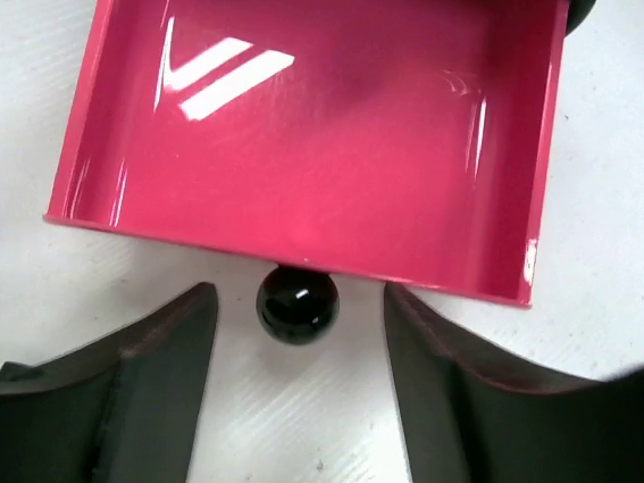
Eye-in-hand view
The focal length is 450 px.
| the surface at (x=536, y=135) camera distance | 17.5 centimeters |
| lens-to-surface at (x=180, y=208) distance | 17.1 centimeters |
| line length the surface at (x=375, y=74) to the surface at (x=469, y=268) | 9.4 centimeters |
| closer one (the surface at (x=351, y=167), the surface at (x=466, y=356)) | the surface at (x=466, y=356) |
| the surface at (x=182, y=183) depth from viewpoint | 17.2 centimeters |
